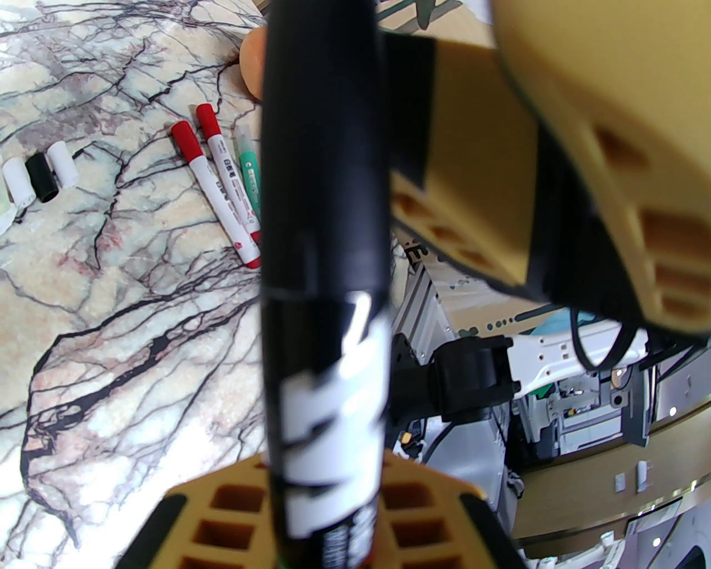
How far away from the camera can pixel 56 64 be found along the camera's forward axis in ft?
0.649

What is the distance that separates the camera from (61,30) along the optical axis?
20.3cm

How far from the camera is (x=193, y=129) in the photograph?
31.2cm

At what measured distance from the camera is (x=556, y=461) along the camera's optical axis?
95.90 inches

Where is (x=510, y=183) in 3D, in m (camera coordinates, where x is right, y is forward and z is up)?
(0.039, 0.069, 0.019)

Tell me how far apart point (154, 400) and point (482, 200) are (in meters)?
0.217

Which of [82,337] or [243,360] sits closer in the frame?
[82,337]

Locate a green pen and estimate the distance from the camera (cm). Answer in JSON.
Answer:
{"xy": [247, 166], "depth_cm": 34.4}

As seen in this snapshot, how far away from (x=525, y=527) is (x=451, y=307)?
2825 millimetres

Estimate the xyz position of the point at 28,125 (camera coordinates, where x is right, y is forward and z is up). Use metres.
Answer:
(-0.207, 0.174, 0.103)

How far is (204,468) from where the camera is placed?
214mm

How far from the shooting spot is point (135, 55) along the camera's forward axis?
27.3cm

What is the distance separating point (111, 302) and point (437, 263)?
571 millimetres

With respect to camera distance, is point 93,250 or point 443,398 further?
point 443,398

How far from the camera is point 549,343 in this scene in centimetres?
32.2

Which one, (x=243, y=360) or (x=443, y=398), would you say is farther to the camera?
(x=443, y=398)

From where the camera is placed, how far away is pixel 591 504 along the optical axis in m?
1.874

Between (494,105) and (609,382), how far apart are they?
2.816ft
